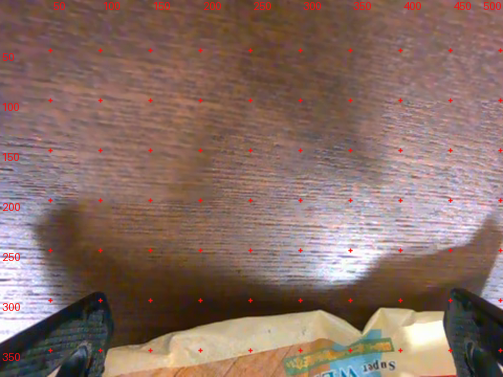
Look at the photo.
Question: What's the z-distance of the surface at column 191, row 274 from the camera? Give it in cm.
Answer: 12.2 centimeters

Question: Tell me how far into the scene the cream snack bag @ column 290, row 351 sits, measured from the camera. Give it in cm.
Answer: 11.6 centimeters

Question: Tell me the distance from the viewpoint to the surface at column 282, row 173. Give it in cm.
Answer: 10.7 centimeters

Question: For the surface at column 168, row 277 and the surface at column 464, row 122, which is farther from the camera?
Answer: the surface at column 168, row 277

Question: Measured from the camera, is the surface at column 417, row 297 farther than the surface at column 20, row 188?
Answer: yes

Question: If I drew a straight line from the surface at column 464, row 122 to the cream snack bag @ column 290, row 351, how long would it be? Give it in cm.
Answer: 9.5 centimeters

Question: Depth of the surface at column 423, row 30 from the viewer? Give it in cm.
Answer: 9.0 centimeters

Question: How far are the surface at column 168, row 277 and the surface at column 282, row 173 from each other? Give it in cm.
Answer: 5.5 centimeters

